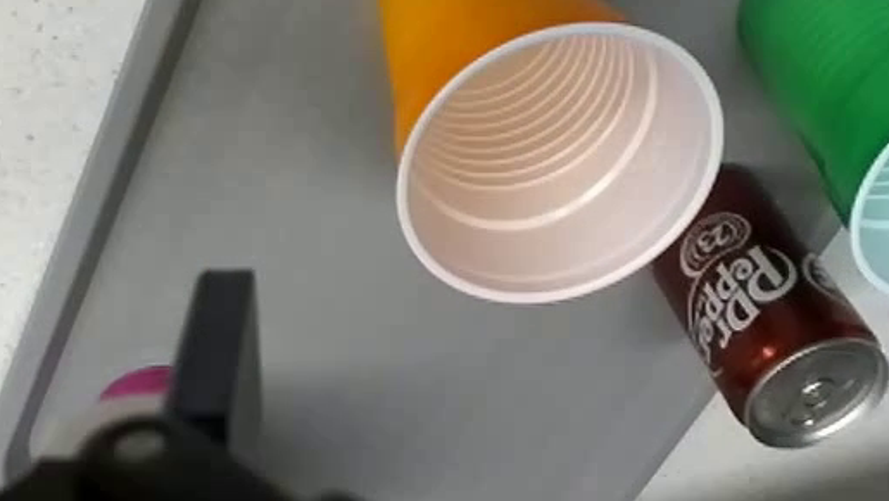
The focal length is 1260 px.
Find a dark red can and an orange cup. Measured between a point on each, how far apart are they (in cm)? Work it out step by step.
Dark red can: pixel (789, 348), depth ≈ 43.4 cm
Orange cup: pixel (560, 120), depth ≈ 40.7 cm
Offset across the image ≈ 11.4 cm
Depth offset = 43.4 - 40.7 = 2.7 cm
Straight-line distance = √(offset across the image² + depth offset²) = √(11.4² + 2.7²) = 11.7 cm
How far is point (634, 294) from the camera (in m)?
0.545
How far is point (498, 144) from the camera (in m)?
0.412
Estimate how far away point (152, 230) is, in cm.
47.9
